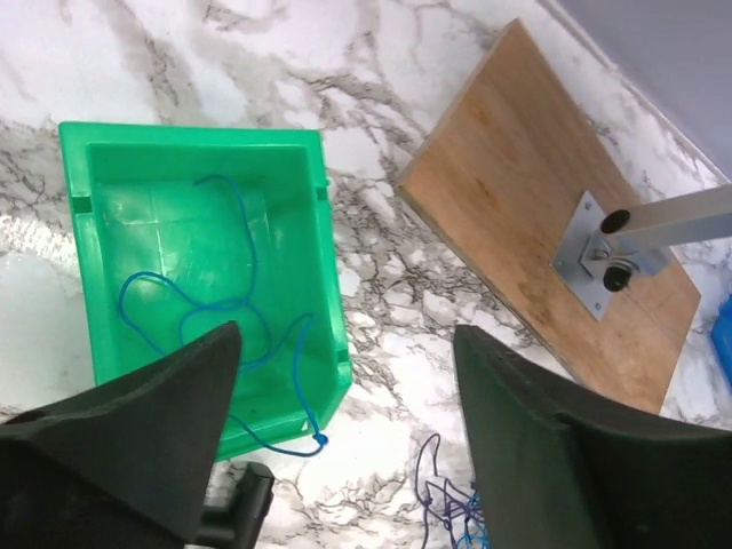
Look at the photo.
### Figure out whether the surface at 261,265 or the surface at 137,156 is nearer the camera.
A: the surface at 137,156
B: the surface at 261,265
A

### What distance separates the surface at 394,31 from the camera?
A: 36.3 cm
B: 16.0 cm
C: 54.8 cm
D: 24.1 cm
A

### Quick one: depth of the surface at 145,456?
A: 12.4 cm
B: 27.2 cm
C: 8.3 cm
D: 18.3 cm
C

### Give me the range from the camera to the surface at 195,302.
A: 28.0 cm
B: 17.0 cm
A

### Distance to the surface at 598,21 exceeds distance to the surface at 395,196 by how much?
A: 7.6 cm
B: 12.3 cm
B

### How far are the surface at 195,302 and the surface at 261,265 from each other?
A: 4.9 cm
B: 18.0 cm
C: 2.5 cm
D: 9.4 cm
A

